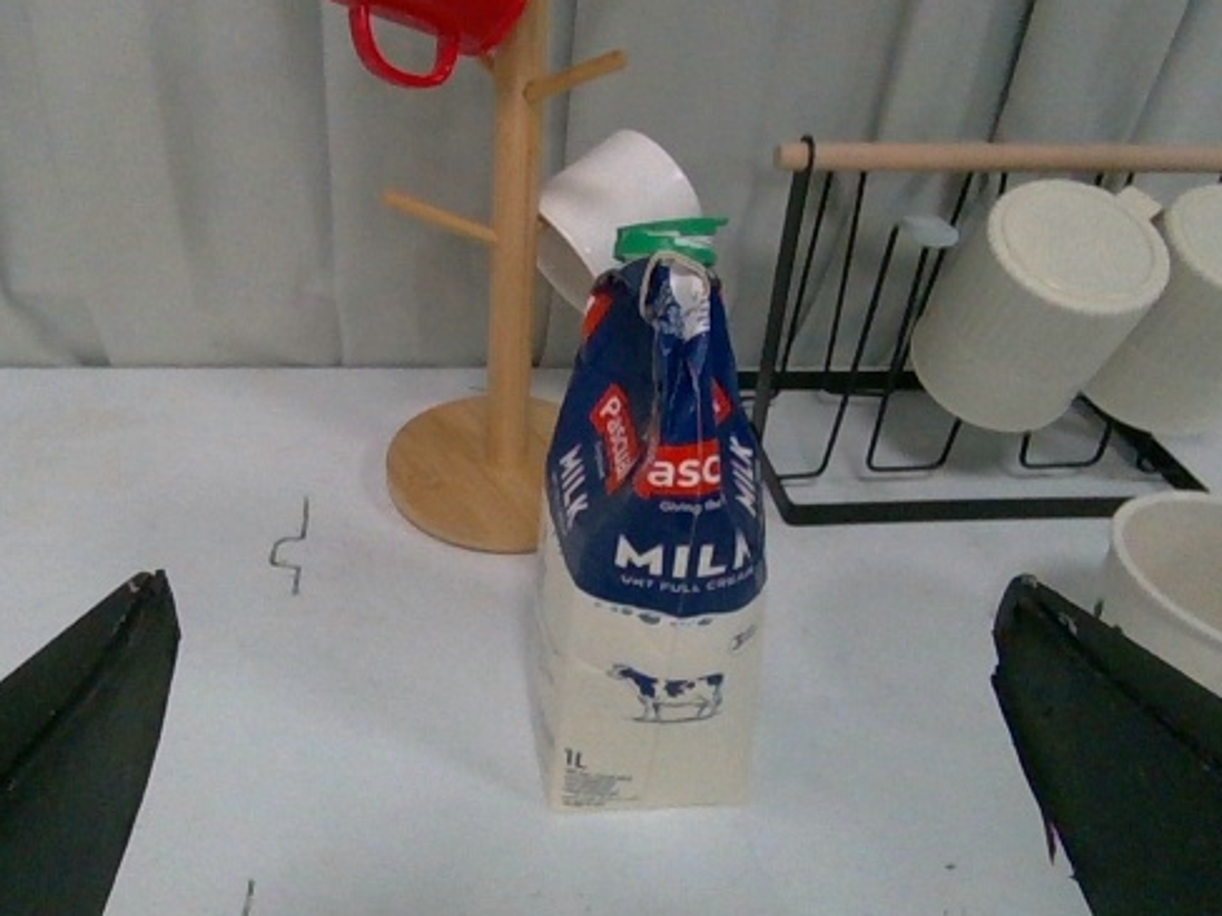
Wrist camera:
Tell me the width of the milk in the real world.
7.3 cm

